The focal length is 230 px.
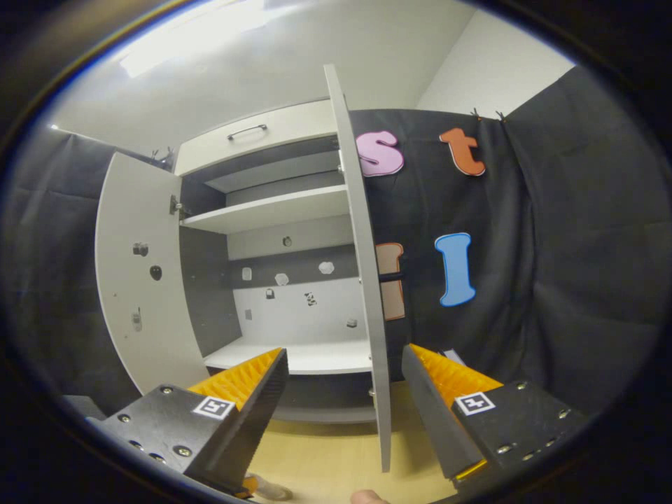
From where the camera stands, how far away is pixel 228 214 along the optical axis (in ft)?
1.701

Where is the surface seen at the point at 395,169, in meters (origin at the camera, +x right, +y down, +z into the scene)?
(0.217, -0.344, 0.753)

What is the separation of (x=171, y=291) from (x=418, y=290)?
0.742 m

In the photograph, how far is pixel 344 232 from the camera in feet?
2.454

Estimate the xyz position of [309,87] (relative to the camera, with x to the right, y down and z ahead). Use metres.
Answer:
(-0.247, -1.611, 1.433)

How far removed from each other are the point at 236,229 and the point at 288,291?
11.94 inches

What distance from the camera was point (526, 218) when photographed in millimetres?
620

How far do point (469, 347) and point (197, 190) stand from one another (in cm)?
113.7

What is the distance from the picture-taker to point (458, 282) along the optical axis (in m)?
0.681

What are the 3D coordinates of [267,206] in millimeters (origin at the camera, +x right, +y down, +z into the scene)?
(-163, -123, 503)

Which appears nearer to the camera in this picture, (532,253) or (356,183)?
(356,183)

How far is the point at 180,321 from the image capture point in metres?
0.453

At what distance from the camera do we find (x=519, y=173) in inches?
25.06

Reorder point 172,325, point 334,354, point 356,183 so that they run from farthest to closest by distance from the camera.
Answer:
1. point 334,354
2. point 172,325
3. point 356,183

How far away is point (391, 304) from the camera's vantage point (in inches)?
28.77

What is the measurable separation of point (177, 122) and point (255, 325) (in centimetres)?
211.5

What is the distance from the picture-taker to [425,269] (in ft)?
2.325

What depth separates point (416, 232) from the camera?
0.721 m

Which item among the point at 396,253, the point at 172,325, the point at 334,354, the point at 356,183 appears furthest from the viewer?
the point at 396,253

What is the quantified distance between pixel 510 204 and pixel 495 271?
296 millimetres

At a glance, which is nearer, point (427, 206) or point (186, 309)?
point (186, 309)

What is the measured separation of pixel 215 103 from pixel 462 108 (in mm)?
1977

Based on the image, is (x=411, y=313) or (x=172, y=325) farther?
(x=411, y=313)
